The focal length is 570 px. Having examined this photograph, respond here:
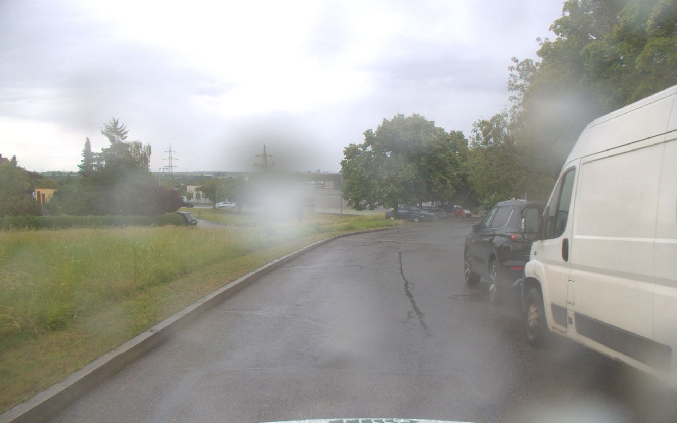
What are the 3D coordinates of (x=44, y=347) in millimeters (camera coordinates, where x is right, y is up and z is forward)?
(-3042, -1347, 5774)

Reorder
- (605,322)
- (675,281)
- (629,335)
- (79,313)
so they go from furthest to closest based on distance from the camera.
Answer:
(79,313), (605,322), (629,335), (675,281)

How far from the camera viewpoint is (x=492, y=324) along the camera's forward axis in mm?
7809

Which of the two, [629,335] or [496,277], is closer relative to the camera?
[629,335]

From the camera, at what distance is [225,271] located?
12.2m

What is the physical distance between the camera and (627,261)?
15.0 ft

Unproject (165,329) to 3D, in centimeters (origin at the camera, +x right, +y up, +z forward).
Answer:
(-213, -138, 681)

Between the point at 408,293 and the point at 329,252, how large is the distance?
9.28m

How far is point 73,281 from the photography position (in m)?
8.35

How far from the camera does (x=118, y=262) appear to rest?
34.3ft

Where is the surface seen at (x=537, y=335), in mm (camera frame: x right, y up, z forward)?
(2287, -1436, 6746)

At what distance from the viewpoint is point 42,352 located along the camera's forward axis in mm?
5643

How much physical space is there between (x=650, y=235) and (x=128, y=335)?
207 inches

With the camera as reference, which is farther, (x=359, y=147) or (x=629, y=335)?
(x=359, y=147)

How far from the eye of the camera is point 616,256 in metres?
4.78

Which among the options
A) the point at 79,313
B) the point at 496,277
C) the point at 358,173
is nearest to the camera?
the point at 79,313

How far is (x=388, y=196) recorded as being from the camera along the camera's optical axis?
46.1m

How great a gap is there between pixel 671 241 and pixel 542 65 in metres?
7.07

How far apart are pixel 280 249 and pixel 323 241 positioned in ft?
15.2

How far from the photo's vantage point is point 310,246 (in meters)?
21.2

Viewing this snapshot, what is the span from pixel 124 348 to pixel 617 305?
4682 millimetres

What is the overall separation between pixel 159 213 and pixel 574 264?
254ft

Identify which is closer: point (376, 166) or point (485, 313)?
point (485, 313)
